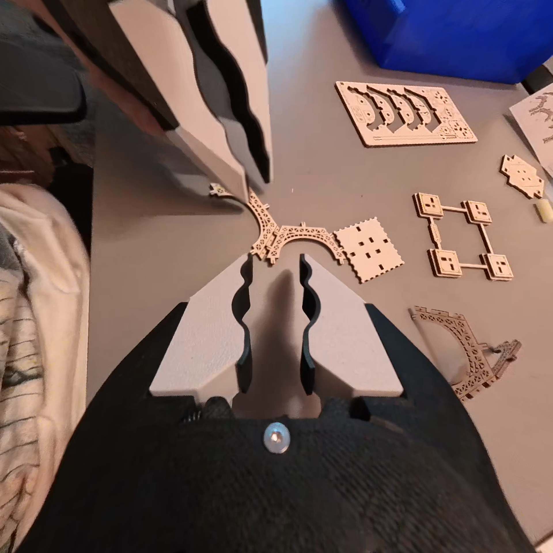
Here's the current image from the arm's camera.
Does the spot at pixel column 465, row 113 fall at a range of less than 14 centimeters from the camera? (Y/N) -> N
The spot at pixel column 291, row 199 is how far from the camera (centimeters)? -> 19.0
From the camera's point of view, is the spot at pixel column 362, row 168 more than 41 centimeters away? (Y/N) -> N
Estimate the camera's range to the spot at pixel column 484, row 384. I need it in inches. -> 5.8
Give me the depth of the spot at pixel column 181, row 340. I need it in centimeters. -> 7.7
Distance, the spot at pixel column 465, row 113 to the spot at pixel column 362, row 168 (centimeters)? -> 21.1
